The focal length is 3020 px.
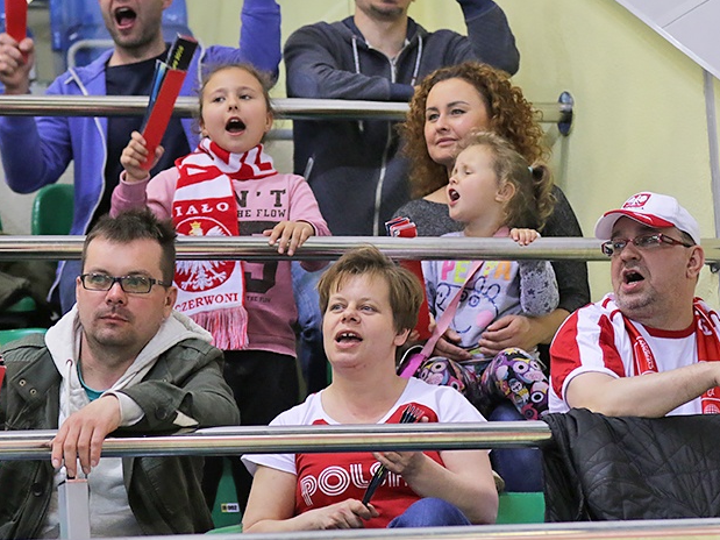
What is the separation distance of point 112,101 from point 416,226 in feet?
2.51

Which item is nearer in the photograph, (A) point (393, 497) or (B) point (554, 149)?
(A) point (393, 497)

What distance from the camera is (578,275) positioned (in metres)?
6.78

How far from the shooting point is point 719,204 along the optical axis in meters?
6.53

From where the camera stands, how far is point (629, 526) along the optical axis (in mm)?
3496

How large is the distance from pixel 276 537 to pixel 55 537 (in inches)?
63.9

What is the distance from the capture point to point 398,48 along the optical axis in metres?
8.08

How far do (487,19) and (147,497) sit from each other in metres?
3.14

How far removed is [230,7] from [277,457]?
17.4 ft

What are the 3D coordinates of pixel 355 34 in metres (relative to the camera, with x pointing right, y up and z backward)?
(-0.01, 0.63, -8.05)

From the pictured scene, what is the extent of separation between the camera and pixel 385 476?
5.05 m

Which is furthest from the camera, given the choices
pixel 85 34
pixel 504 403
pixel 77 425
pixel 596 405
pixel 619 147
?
pixel 85 34

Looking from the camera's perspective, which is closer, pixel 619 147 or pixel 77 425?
pixel 77 425

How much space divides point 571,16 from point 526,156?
0.75 metres

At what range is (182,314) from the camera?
5.36 m

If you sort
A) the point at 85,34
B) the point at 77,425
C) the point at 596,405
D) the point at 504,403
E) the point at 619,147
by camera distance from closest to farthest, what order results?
the point at 77,425 → the point at 596,405 → the point at 504,403 → the point at 619,147 → the point at 85,34

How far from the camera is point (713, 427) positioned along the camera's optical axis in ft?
15.2

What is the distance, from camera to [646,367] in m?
5.16

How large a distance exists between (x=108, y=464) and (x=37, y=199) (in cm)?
323

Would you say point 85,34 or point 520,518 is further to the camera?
point 85,34

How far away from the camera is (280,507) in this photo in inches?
198

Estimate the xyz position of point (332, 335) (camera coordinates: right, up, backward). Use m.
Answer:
(-0.05, -0.11, -5.25)

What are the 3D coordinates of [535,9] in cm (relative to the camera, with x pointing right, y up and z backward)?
(48, 71, -823)
